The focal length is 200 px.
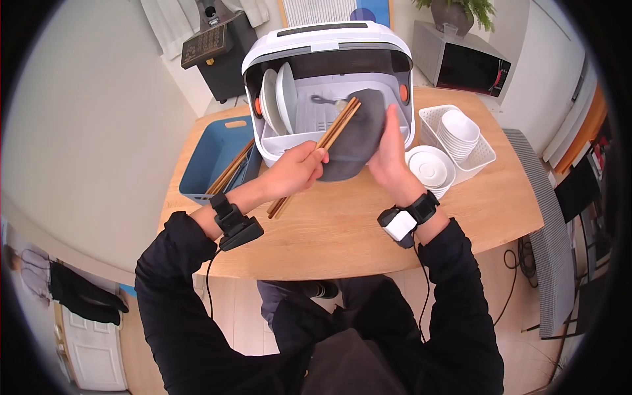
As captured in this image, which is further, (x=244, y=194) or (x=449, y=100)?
(x=449, y=100)

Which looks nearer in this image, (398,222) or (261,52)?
(398,222)

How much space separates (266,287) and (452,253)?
60.8 cm

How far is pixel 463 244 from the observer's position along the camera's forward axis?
0.236 meters

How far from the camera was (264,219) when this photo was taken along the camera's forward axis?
0.452 meters

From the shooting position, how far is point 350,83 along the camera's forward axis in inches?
21.07

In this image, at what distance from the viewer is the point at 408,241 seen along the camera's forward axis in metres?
0.278

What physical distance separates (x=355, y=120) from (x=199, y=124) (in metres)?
0.638

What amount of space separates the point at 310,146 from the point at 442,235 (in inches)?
9.83

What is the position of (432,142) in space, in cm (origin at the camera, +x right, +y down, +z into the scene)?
(29.6, -11.9, 40.6)

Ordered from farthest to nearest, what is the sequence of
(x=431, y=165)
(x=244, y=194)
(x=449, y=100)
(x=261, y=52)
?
(x=449, y=100), (x=431, y=165), (x=261, y=52), (x=244, y=194)

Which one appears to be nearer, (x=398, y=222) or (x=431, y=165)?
(x=398, y=222)

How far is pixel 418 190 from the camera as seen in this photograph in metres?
0.264

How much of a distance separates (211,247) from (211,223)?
38 millimetres

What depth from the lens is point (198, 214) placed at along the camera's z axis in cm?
23.8

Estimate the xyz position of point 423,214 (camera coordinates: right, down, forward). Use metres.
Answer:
(0.166, 0.032, 0.259)

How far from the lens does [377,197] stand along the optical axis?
0.437m

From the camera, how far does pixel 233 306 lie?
43.36 inches

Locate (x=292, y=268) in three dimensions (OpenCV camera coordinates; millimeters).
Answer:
(-32, 154, 389)

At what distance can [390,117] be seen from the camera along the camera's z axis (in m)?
0.277

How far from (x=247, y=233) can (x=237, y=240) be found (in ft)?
0.065

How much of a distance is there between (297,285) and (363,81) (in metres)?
0.747

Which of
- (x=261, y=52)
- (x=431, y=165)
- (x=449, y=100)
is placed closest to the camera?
(x=261, y=52)
